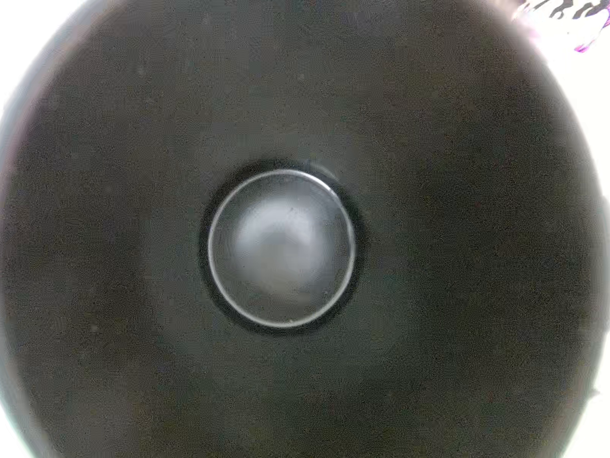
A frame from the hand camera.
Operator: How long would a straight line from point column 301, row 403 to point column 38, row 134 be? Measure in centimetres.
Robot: The distance is about 9.1 cm.
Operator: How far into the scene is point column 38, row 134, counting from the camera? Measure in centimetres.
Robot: Close to 4.5 cm.
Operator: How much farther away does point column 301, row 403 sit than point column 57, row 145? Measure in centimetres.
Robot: 3.0 cm farther.
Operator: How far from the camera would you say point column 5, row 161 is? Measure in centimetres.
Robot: Roughly 4.2 cm from the viewpoint.
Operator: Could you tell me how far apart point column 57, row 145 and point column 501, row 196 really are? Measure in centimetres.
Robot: I get 10.0 cm.
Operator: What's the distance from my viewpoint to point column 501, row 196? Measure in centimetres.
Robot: Around 6.8 cm.
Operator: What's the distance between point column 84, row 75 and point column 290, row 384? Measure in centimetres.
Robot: Around 9.3 cm.
